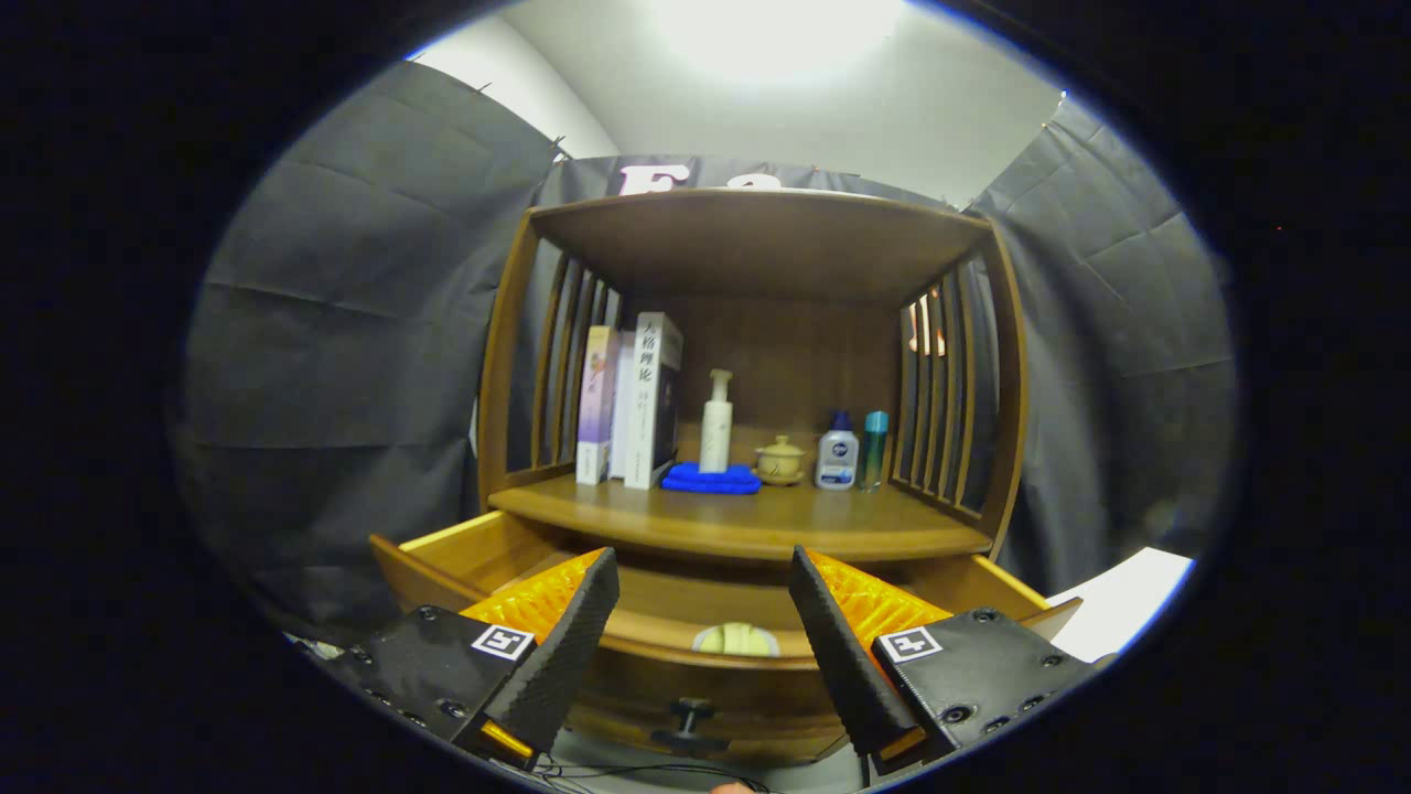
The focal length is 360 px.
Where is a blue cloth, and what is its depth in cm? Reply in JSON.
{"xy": [732, 481], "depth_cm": 47.9}
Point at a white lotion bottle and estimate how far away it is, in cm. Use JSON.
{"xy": [718, 409], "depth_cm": 53.8}
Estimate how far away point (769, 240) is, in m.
0.41
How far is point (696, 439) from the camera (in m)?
0.63
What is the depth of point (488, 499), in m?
0.32
